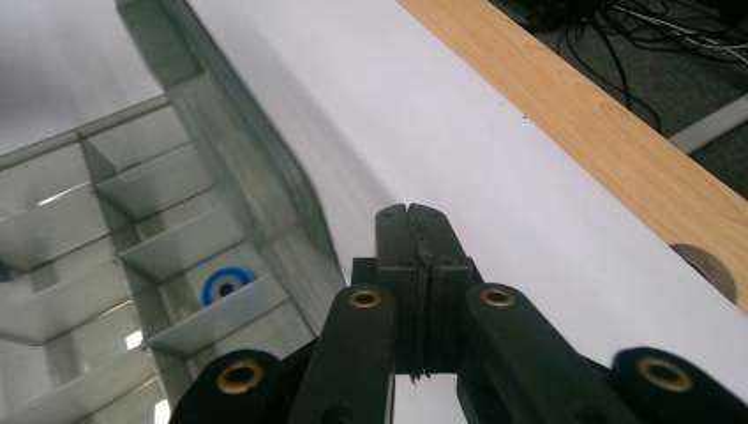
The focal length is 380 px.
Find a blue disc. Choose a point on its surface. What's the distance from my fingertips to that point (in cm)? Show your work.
Where the fingertips would meet: pixel (403, 241), depth ≈ 11.2 cm
Blue disc: pixel (231, 278), depth ≈ 21.3 cm
Forward = object depth − fingertip depth = 21.3 − 11.2 = 10.1 cm
Right of the fingertips ≈ -8.7 cm
Down from the fingertips ≈ 2.8 cm
Distance = √(forward² + right² + down²) = √(10.1² + (-8.7)² + 2.8²) = 13.6 cm
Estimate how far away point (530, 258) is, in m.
0.232
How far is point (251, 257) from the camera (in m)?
0.229
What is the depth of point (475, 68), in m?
0.339
